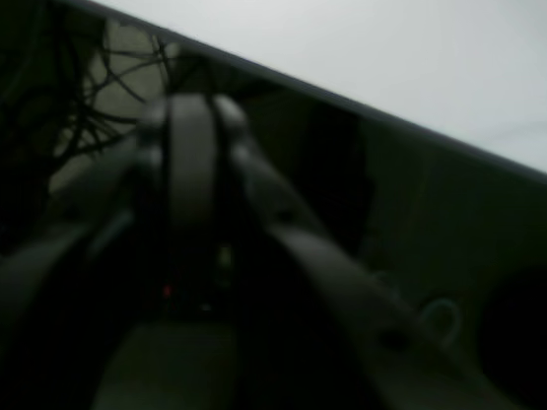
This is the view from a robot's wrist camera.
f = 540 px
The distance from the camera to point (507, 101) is 174 mm.
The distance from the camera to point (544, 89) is 177 mm.
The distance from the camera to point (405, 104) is 166 mm.
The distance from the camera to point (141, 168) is 93 mm.
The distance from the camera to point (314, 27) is 159 mm.
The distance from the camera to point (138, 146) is 98 mm.
